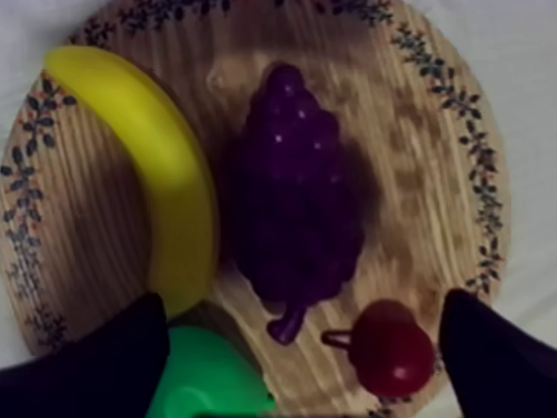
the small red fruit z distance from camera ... 21.6 centimeters
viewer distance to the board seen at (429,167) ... 24.6 centimeters
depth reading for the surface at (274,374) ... 24.0 centimeters
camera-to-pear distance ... 17.6 centimeters
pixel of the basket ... basket not visible
